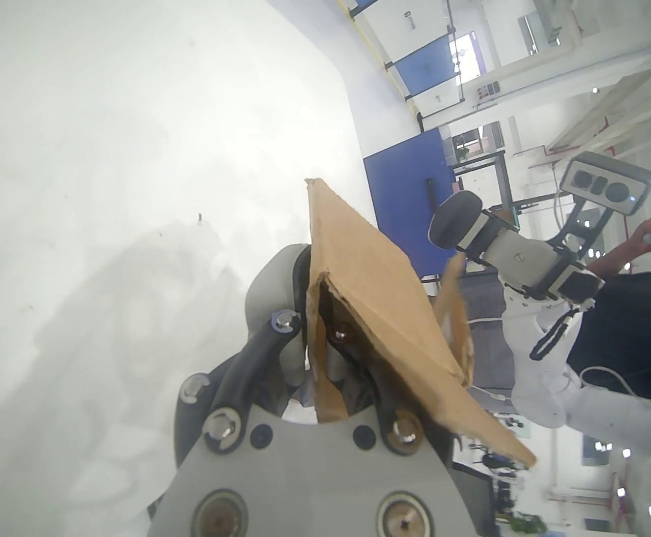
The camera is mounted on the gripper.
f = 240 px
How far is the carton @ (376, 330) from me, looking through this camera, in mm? 75
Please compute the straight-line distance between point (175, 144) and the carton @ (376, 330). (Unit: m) 0.260
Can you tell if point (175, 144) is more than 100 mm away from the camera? yes
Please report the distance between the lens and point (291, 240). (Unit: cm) 35.7
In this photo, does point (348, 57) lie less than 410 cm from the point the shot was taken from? yes
